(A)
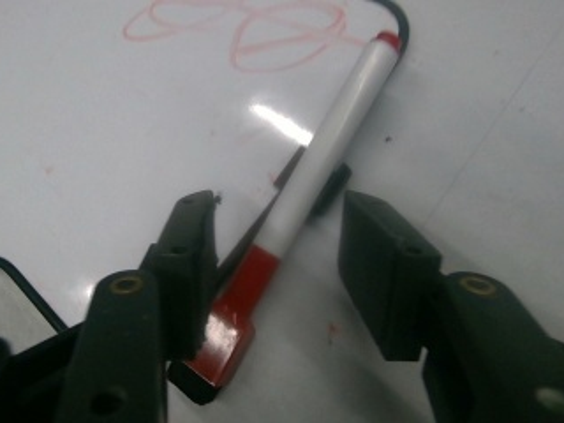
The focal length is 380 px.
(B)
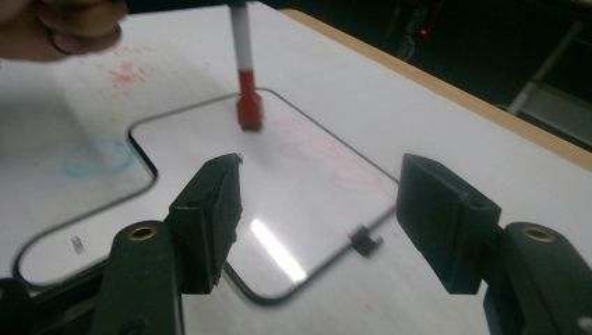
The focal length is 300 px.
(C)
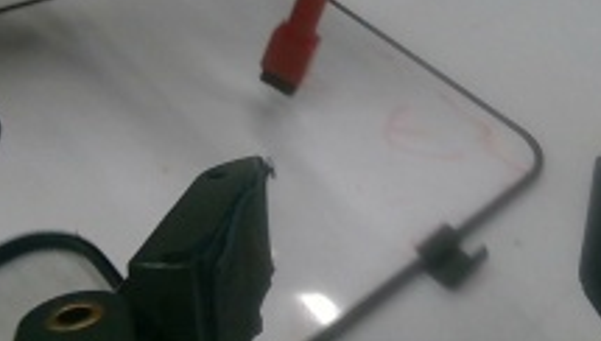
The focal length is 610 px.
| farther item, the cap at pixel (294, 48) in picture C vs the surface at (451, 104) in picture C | the surface at (451, 104) in picture C |
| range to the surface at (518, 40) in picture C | 30 cm |
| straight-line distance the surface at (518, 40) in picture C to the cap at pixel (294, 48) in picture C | 14 cm |
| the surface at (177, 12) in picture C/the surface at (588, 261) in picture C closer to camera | the surface at (588, 261) in picture C |
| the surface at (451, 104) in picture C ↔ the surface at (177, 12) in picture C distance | 13 cm |
